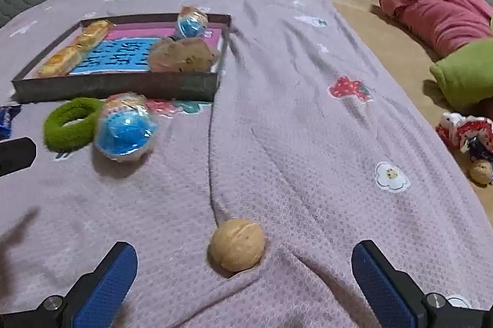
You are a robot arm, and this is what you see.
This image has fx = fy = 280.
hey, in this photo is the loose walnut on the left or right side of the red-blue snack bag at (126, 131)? right
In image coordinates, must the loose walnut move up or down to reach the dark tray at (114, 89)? up
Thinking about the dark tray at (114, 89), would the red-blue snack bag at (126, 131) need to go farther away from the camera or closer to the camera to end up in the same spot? farther
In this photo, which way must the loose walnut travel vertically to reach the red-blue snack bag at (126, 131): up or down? up
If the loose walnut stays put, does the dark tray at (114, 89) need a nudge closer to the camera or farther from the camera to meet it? closer
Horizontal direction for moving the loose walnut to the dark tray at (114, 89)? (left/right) left
